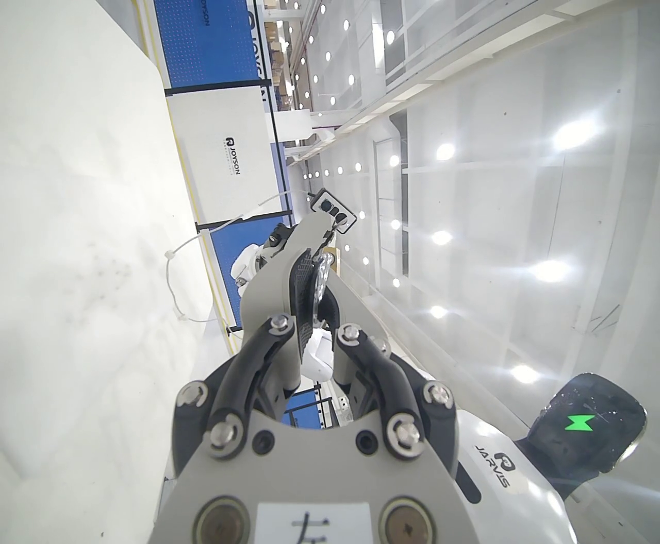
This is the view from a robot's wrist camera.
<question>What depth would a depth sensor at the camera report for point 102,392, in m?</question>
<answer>Roughly 0.2 m.</answer>
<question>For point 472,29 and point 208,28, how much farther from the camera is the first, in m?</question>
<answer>Roughly 2.4 m.</answer>
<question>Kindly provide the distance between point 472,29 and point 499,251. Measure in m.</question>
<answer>Roughly 5.0 m.</answer>
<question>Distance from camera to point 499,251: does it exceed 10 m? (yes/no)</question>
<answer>No.</answer>
